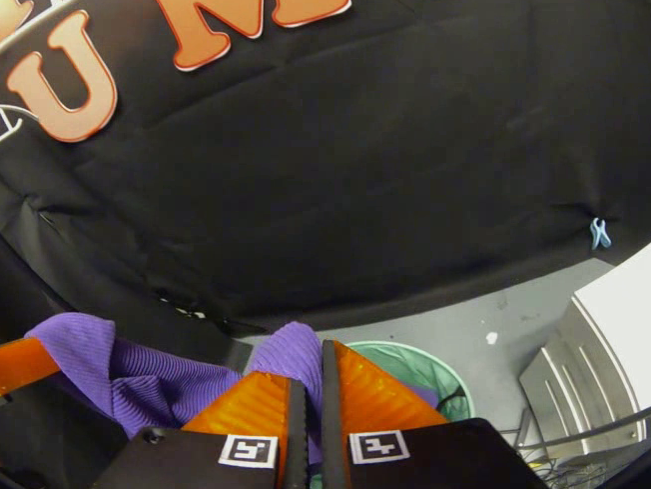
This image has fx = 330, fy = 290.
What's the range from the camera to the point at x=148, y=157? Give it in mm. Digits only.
643
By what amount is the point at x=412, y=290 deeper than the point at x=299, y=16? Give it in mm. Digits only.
684
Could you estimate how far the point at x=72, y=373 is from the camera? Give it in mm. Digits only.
100
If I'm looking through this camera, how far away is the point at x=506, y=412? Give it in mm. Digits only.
817
